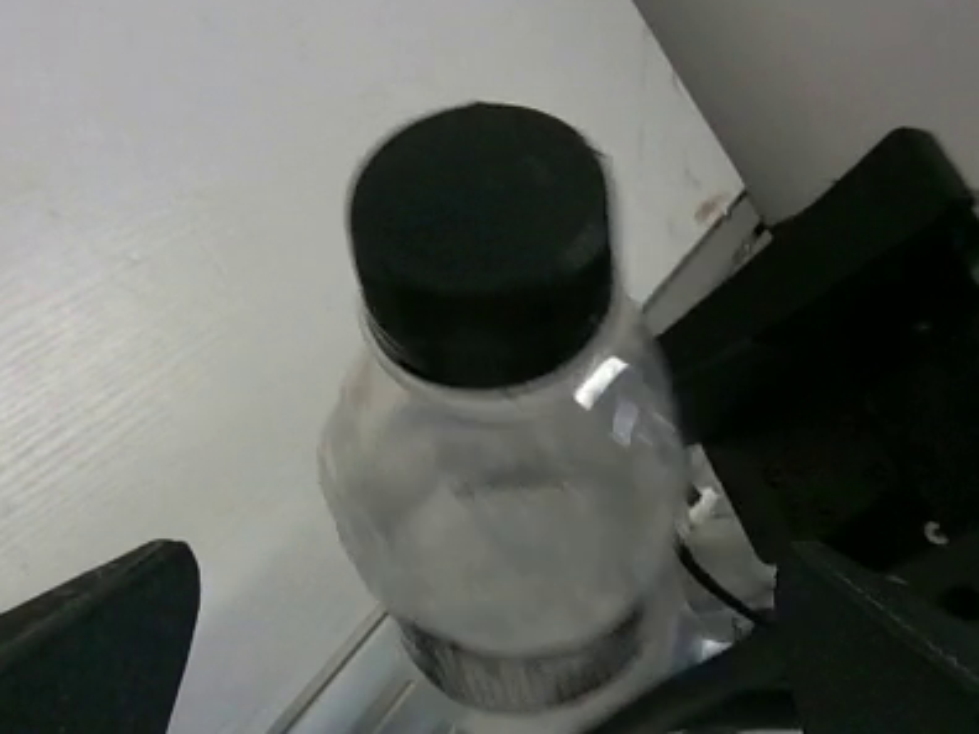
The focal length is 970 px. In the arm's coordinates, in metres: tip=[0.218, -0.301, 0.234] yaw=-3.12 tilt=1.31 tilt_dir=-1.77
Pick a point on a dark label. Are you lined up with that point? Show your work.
Dark label: at (589, 675)
Where the gripper would land if it went straight down: (61, 687)
Offset right in the image ~ 0.040 m
Offset up in the image ~ -0.013 m
Image right, in the arm's axes = (cos(yaw), sin(yaw)) = (cos(-3.12), sin(-3.12)) = (-1.000, -0.022)
Image up, in the arm's axes = (-sin(yaw), cos(yaw)) = (0.022, -1.000)
Move = offset right * image right + offset up * image up = 0.040 * (-1.000, -0.022) + (-0.013) * (0.022, -1.000) = (-0.040, 0.012) m
New position = tip + move = (0.218, -0.301) + (-0.040, 0.012) = (0.178, -0.289) m
Distance to move = sqrt((-0.040)**2 + 0.012**2) = 0.042 m
Lined up (within 0.02 m)? 0.042 >= 0.02, so no
